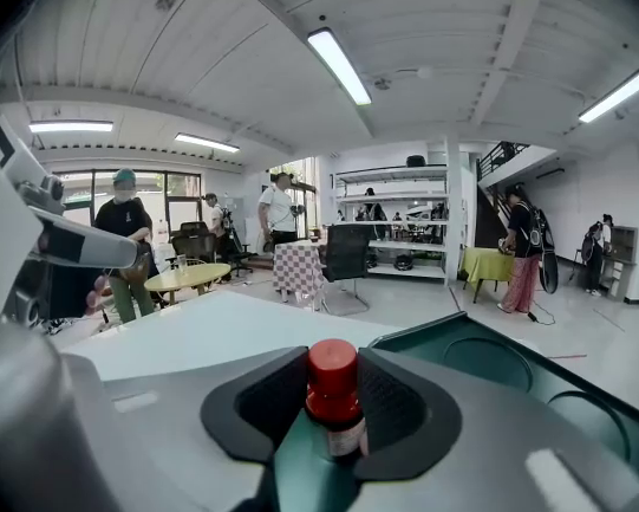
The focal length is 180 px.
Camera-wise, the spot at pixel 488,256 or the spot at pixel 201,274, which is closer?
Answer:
spot at pixel 201,274
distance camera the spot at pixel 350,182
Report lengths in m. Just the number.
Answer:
3.54
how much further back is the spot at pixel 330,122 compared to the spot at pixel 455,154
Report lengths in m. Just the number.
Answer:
0.51
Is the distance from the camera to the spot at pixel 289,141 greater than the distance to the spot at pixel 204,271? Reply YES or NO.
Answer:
YES
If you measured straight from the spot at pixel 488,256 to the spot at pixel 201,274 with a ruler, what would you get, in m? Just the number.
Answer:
2.85
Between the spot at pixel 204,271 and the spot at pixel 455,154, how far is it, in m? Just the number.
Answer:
3.91
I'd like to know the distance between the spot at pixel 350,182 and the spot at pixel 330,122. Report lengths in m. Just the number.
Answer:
1.24
